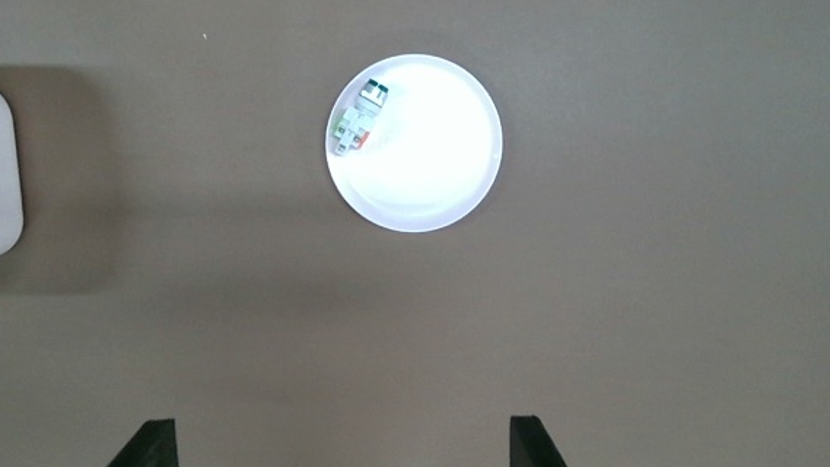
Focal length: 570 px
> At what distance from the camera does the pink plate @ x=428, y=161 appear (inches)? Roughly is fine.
about 24 in
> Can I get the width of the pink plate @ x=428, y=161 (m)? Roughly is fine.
about 0.19 m
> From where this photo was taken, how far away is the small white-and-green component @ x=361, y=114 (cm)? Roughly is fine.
about 58 cm
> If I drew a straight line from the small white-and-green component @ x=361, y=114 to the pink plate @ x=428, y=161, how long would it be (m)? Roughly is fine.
about 0.09 m
